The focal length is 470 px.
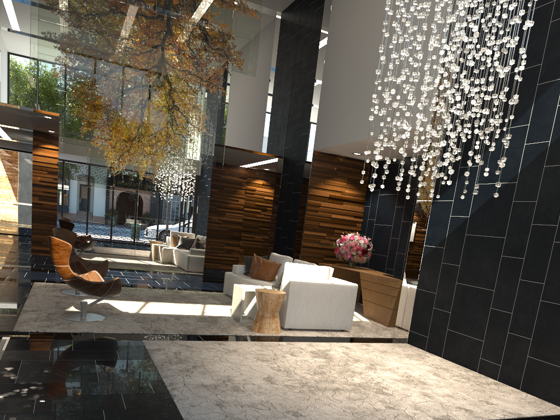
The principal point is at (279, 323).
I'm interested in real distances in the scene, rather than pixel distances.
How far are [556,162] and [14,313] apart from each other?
5852 millimetres

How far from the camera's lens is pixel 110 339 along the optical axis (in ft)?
15.7

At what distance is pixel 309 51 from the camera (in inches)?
359

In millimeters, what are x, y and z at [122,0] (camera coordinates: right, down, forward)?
(-2499, -5116, 7468)

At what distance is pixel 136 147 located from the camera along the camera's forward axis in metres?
8.03

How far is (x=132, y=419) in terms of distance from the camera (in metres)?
3.00

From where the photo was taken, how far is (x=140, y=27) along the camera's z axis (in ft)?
25.1

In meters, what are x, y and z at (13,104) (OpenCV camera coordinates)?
(-4.51, -3.69, 7.97)

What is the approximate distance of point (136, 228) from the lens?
363 inches

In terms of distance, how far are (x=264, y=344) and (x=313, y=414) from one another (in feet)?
6.45

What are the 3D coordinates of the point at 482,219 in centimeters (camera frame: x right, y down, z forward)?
(222, -115, 519)

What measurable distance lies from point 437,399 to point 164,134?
21.6 ft

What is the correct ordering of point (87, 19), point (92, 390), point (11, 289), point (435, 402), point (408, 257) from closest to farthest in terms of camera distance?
point (92, 390)
point (435, 402)
point (408, 257)
point (11, 289)
point (87, 19)

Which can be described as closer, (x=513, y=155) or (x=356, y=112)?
(x=513, y=155)

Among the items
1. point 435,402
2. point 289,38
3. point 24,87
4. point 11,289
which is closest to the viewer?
point 435,402

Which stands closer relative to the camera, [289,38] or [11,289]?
[11,289]

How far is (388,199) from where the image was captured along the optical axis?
883 cm

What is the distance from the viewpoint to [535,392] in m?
4.55

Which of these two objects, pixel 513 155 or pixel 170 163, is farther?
pixel 170 163

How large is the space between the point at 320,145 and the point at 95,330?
18.3ft

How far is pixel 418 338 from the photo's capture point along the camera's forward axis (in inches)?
239

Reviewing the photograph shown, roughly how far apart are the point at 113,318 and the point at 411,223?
526cm

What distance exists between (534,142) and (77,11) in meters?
6.91
